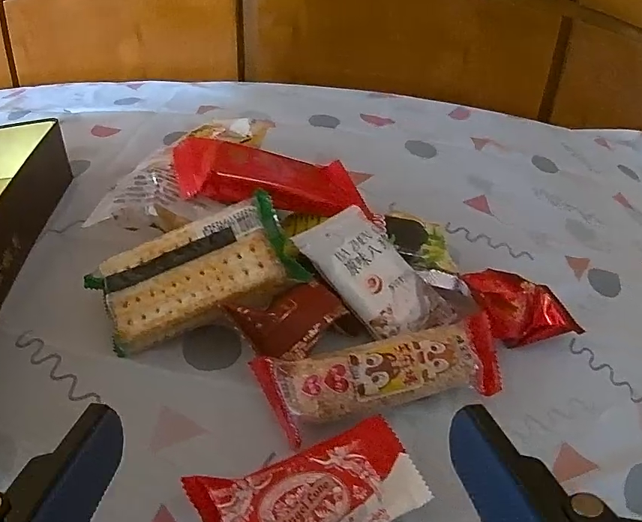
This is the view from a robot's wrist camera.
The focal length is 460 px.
distance the surface at (59, 384) and the surface at (114, 247)
In centimeters, please. Digits only.
Answer:
10.8
Estimate how far from the lens the surface at (216, 464) is. In centimeters, please. Digits only.
Answer:
18.0
How much is the distance from the surface at (216, 464) to the surface at (242, 20)? In centimeters, please. Digits only.
Answer:
50.0
What's the distance from my viewpoint to the surface at (313, 86)? In centimeters, please. Digits only.
Answer:
52.2
What distance is the surface at (242, 20) from the camera at? In centimeters, please. Digits only.
Answer:
50.1
